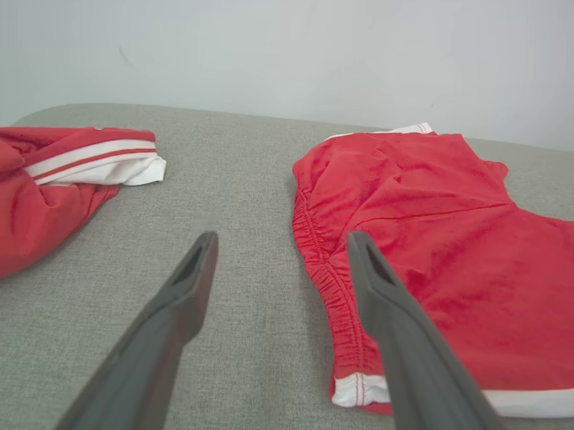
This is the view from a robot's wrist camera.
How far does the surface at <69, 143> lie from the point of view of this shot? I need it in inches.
9.3 in.
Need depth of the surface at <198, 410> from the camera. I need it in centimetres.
16.9 cm.
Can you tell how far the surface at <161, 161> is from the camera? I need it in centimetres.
28.8 cm.
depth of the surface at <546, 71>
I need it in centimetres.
57.7 cm.
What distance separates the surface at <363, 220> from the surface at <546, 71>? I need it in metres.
0.595 m.
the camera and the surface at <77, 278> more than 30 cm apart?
No.
